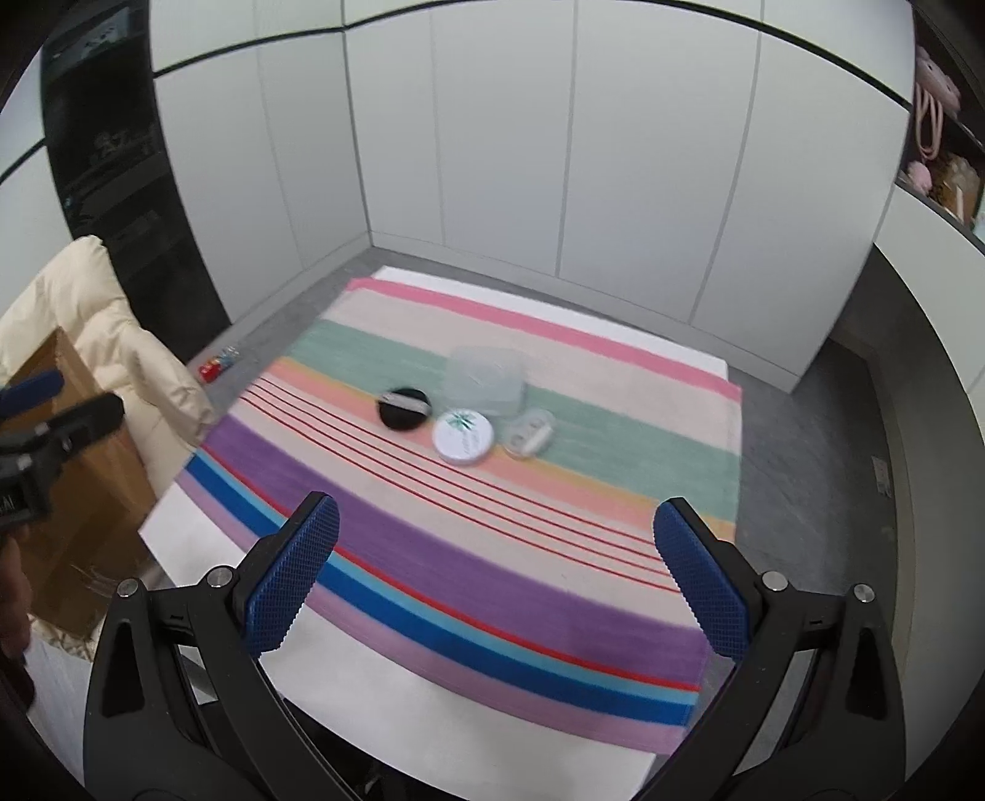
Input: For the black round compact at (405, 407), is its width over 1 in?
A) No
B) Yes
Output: B
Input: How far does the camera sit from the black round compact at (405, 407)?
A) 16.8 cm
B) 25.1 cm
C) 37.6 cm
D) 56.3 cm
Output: C
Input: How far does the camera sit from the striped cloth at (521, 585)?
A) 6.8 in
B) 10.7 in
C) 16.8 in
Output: B
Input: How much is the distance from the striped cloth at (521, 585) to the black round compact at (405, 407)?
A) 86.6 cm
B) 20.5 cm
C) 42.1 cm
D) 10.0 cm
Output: B
